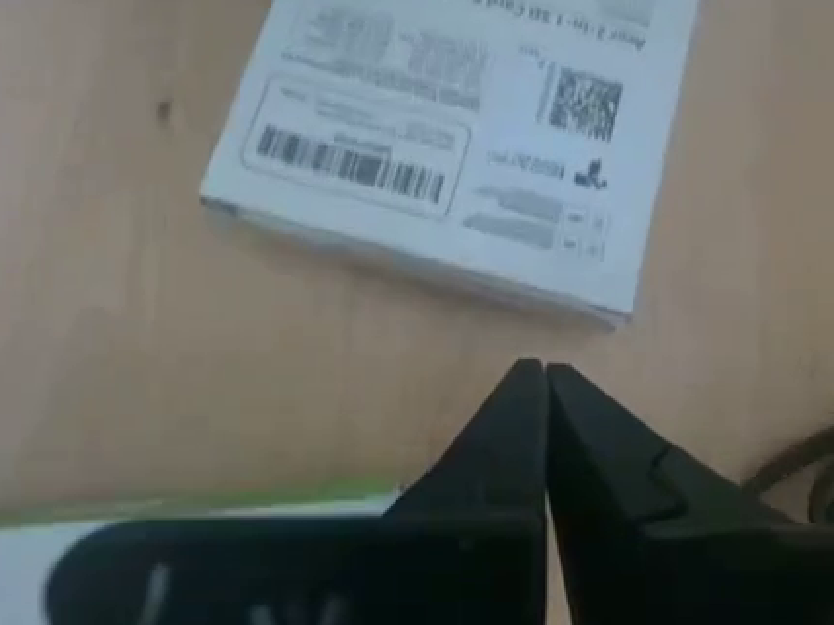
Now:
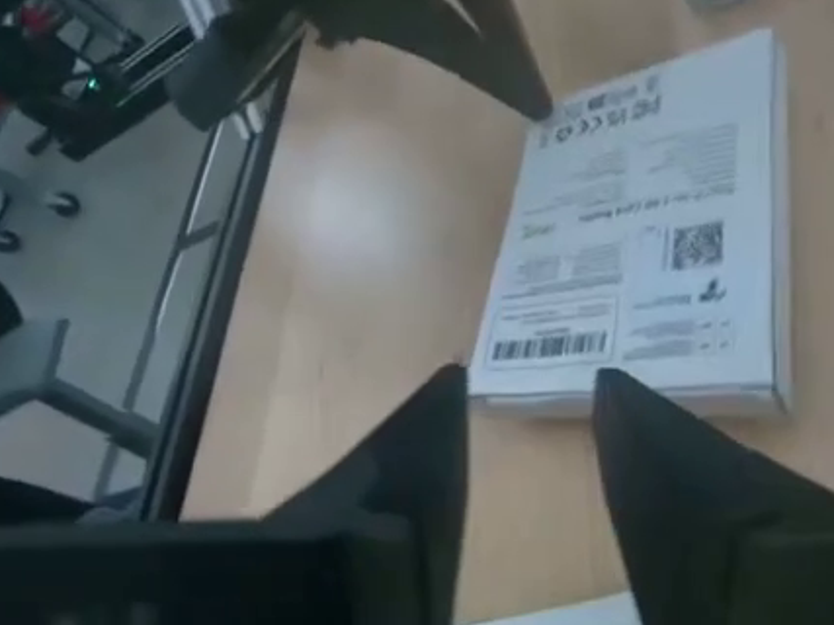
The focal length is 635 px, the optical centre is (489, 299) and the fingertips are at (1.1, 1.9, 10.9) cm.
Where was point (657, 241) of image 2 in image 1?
[536, 73]
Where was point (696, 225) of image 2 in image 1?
[590, 75]
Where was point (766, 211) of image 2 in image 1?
[671, 97]
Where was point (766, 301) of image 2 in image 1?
[647, 215]
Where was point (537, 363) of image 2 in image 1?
[332, 185]
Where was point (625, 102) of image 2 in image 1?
out of view
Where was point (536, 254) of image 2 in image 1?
[351, 6]
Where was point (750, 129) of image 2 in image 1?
out of view
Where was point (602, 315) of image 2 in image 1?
[442, 149]
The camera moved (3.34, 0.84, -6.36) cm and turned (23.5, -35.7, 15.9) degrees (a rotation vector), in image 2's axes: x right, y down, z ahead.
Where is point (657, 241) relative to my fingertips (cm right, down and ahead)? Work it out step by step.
In image 1: (536, 73)
Lens distortion: small
With the camera's turn undone = (536, 73) rotated by (-23.5, 35.7, -15.9) degrees = (951, 258)
Shift in x = 951 - 657 = 294 px
Pixels from centre = 951 - 489 = 462 px
Depth = (focal length * move right - pixels from centre * move ahead) / shift = (635 * 3.34 - 462 * (-6.36)) / 294 = (2120.9 - (-2938.32)) / 294 = 5059.22 / 294 = 17.2 cm
Right of the camera = (x - centre x) * depth / focal length = (657 - 489) * 17.2 / 635 = 4.6 cm
Down from the camera = (y - centre y) * depth / focal length = (241 - 299) * 17.2 / 635 = -1.6 cm
Offset = (right, down, depth) - fingertips = (4.6, -1.6, 17.2) - (1.1, 1.9, 10.9) = (3.5, -3.5, 6.3) cm
Between the fingers? no
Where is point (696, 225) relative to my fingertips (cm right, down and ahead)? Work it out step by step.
In image 1: (590, 75)
Lens distortion: small
With the camera's turn undone = (590, 75) rotated by (-23.5, 35.7, -15.9) degrees = (1029, 233)
Shift in x = 1029 - 696 = 333 px
Pixels from centre = 1029 - 489 = 540 px
Depth = (focal length * move right - pixels from centre * move ahead) / shift = (635 * 3.34 - 540 * (-6.36)) / 333 = (2120.9 - (-3434.4)) / 333 = 5555.3 / 333 = 16.7 cm
Right of the camera = (x - centre x) * depth / focal length = (696 - 489) * 16.7 / 635 = 5.4 cm
Down from the camera = (y - centre y) * depth / focal length = (225 - 299) * 16.7 / 635 = -1.9 cm
Offset = (right, down, depth) - fingertips = (5.4, -1.9, 16.7) - (1.1, 1.9, 10.9) = (4.3, -3.8, 5.8) cm
Between the fingers? no
